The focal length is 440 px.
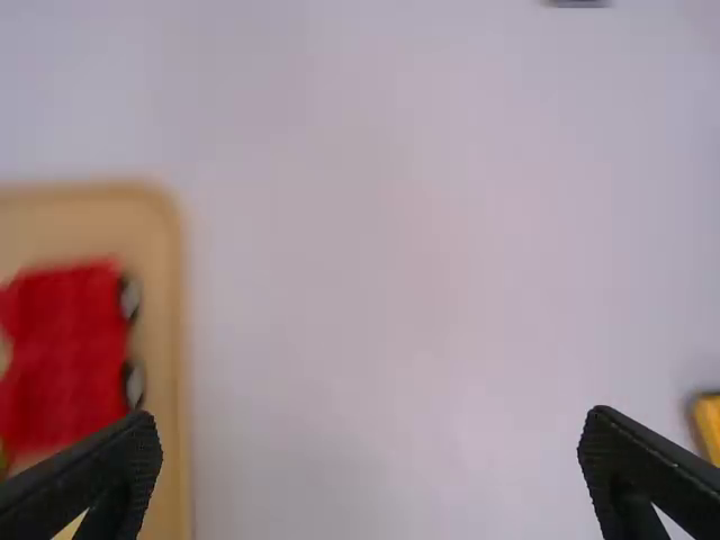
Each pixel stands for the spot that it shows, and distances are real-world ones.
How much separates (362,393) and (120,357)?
132 mm

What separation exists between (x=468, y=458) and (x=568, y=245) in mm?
163

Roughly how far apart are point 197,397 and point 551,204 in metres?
0.270

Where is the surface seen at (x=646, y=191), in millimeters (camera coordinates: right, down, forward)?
(214, -64, 336)

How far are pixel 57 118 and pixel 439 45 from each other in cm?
29.1

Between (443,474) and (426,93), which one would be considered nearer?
(443,474)

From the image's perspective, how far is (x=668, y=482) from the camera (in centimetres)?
6.8

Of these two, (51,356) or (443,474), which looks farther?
(443,474)

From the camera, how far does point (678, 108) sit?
0.373 metres

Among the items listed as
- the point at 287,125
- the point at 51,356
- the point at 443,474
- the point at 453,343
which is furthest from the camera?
the point at 287,125

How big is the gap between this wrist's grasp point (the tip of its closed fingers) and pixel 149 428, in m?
0.047

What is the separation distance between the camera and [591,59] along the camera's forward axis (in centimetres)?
38.2

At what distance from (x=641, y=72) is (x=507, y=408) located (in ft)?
1.068

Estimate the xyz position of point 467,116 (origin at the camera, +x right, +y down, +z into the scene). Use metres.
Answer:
(0.076, -0.123, 0.340)

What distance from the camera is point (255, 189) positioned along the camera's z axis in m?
0.294

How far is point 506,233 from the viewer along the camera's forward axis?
307 mm

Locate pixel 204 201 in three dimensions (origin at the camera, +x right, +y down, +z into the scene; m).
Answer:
(-0.108, -0.047, 0.286)

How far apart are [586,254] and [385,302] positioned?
0.150m

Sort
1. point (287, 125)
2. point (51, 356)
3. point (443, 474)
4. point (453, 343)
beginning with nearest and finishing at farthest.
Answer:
point (51, 356)
point (443, 474)
point (453, 343)
point (287, 125)

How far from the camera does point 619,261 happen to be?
0.311 meters

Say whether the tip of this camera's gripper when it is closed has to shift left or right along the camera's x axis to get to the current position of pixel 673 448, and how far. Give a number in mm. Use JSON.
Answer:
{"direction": "right", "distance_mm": 50}

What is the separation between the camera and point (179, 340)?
10.00 inches

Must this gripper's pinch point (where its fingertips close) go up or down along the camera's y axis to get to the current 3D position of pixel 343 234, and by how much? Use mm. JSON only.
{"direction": "up", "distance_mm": 61}

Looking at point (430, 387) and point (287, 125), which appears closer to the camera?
point (430, 387)

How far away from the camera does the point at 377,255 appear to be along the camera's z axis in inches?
11.35

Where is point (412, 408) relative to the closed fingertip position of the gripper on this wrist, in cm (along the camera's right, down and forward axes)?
(2.4, 4.4, 16.2)

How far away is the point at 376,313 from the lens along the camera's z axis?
27.4cm
